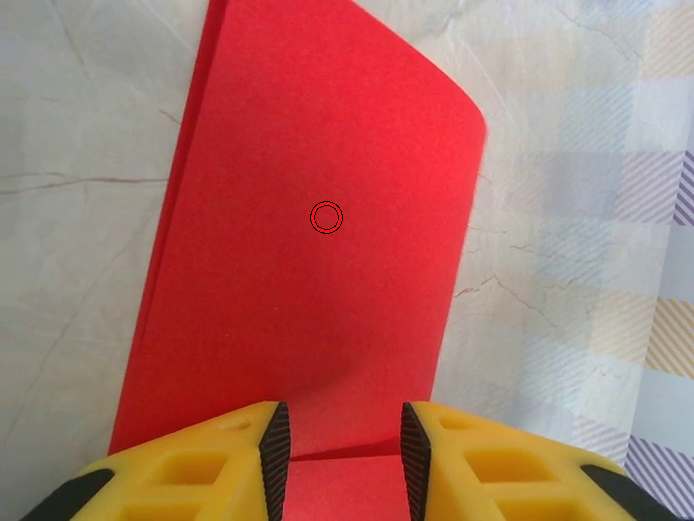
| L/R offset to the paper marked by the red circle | 0.4cm to the left |
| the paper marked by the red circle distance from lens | 9.6cm |
